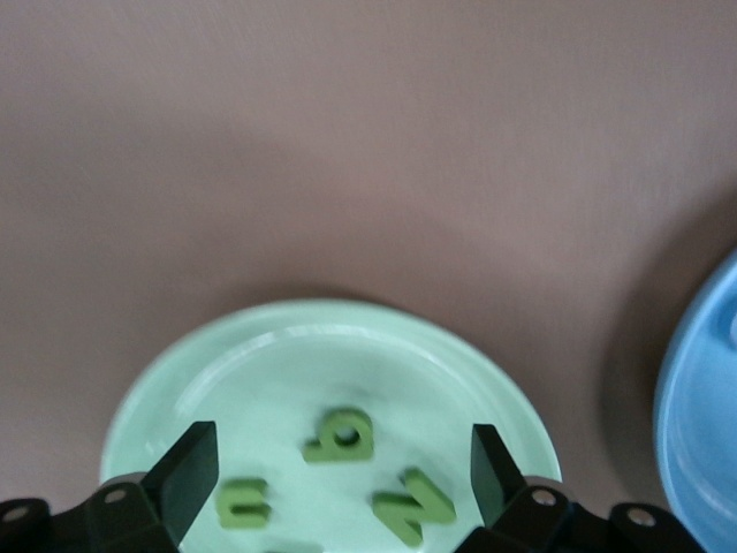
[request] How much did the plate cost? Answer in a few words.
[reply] Can't tell from the photo.
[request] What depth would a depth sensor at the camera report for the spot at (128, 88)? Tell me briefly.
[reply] About 176 millimeters.
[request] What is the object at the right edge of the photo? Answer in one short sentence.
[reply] It is a round blue dish, only partly in view.
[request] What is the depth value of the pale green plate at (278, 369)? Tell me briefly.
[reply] 196 millimeters from the camera.
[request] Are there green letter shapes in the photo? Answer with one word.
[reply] Yes
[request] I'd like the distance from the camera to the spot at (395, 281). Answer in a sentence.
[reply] I'd say 191 millimeters.
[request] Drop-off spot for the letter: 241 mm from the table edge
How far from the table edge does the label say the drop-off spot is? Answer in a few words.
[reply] 241 mm
